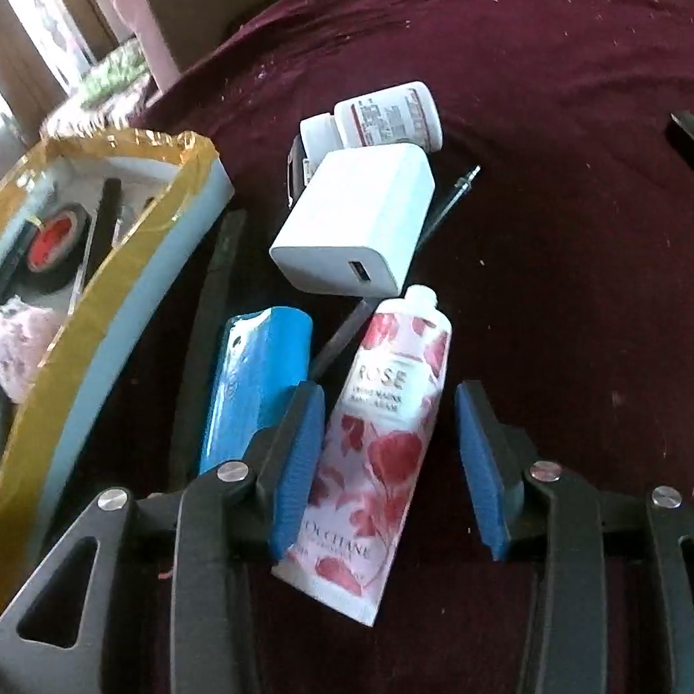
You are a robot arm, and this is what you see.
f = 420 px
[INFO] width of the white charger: 4.7 cm
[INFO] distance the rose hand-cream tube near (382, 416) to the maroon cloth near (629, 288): 9.8 cm
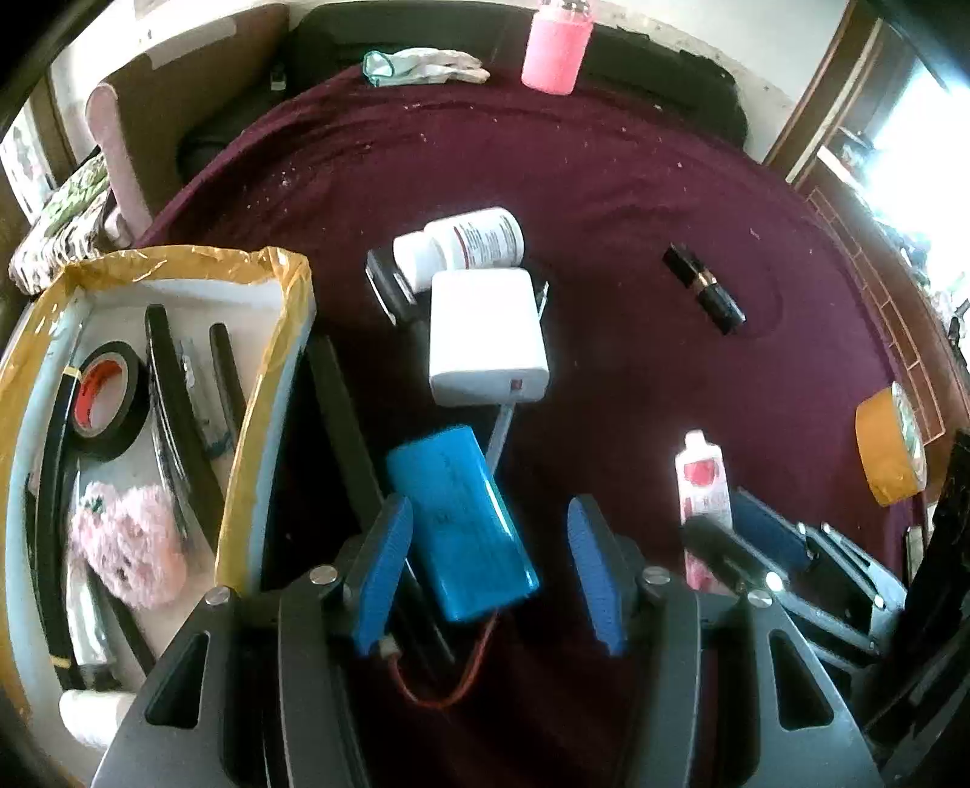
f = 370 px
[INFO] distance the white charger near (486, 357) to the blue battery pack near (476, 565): 7.5 cm
